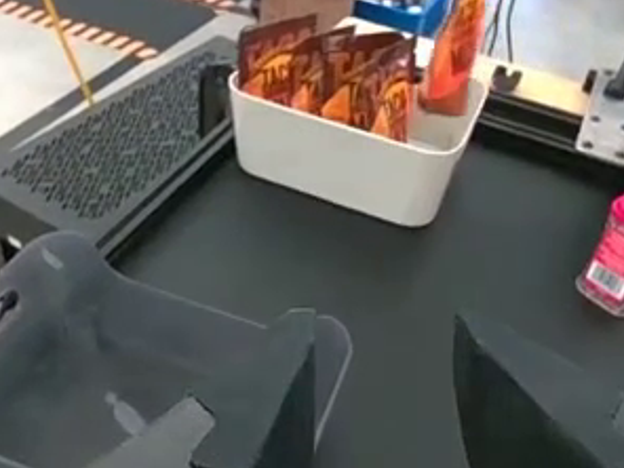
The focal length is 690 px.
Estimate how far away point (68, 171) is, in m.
1.012
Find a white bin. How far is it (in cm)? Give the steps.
Position in the image: (380, 176)
Edge pixels: (237, 148), (460, 154)
Span in pixels = √((460 - 237)² + (154 - 148)²) = 223 px
True span ≈ 18.5 cm
Distance = focal length × true span / span in pixels = 690 × 18.5 / 223 = 57.2 cm
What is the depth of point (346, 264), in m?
0.527
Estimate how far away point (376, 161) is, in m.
0.523
